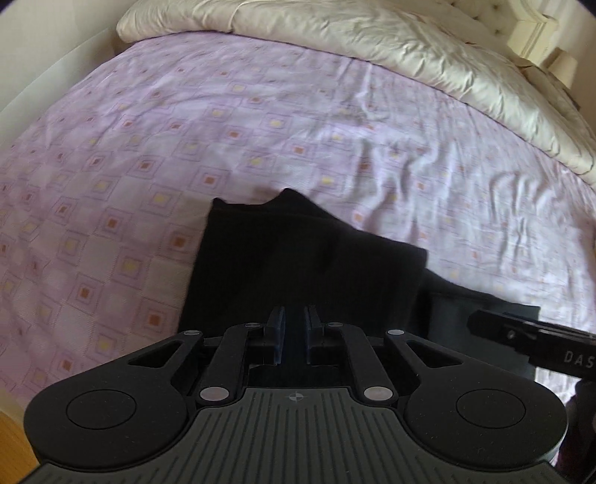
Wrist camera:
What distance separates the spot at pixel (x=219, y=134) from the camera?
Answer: 33.4 cm
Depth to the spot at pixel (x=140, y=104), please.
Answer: 35.0 cm
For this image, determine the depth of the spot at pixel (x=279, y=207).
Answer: 26.6 cm
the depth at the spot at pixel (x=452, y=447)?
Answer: 3.8 cm
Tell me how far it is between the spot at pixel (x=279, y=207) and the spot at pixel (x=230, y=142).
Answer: 13.3 cm
